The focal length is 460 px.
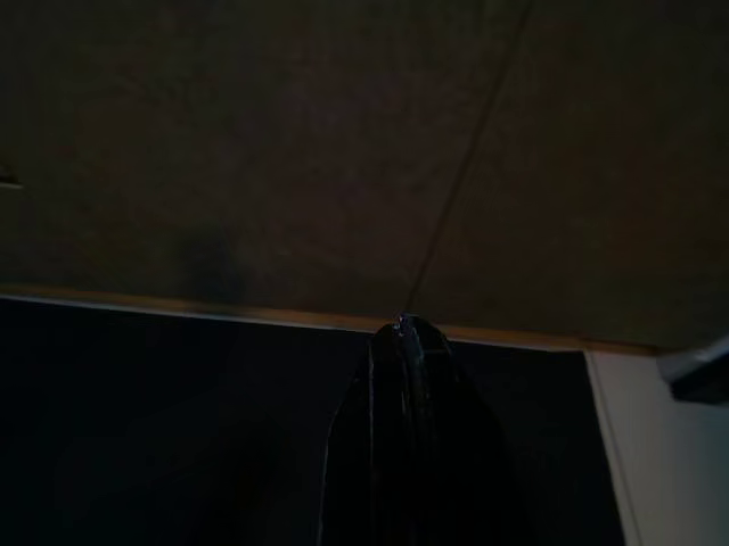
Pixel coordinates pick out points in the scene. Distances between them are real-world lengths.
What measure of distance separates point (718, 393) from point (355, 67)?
2.793 ft

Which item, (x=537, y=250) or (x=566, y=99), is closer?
(x=566, y=99)

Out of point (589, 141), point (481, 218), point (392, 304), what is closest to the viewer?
point (589, 141)

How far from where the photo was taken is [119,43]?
394mm

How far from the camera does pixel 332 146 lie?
0.474 metres

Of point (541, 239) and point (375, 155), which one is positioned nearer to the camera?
point (375, 155)

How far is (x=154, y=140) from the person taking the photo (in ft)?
1.573

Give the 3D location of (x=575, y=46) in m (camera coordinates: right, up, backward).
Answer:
(0.173, 0.181, -0.376)

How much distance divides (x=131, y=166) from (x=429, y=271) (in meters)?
0.402

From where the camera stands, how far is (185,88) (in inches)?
16.84

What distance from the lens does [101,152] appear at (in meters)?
0.498

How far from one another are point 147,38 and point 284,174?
7.07 inches

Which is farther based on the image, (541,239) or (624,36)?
(541,239)

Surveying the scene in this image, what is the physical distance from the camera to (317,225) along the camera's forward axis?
22.84 inches

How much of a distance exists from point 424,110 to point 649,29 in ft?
0.618

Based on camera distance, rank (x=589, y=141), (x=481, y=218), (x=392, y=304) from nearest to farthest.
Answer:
(x=589, y=141) → (x=481, y=218) → (x=392, y=304)

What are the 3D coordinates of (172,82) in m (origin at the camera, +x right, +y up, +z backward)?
(-0.178, 0.170, -0.423)

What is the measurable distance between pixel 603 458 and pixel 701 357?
0.832ft

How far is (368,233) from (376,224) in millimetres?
21

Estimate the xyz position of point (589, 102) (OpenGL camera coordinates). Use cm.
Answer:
(20.5, 14.9, -41.7)

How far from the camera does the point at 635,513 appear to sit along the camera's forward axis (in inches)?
28.27

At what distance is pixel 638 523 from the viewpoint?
0.710 meters

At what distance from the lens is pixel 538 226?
56.0 centimetres
